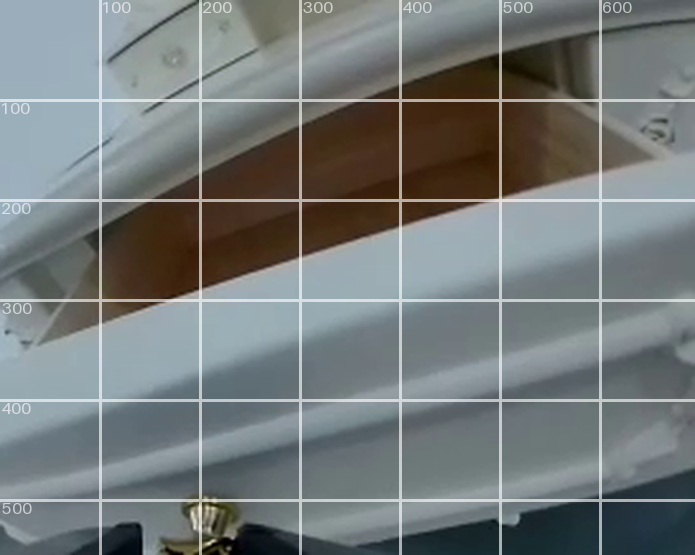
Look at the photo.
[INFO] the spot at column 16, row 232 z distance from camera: 18.9 cm
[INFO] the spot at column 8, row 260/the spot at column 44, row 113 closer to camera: the spot at column 8, row 260
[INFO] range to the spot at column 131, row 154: 17.5 cm
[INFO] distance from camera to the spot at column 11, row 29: 41.9 cm
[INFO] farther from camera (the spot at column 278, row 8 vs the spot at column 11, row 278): the spot at column 278, row 8
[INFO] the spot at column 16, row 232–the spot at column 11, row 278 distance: 7.0 cm
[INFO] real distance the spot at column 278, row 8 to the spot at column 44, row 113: 44.6 cm
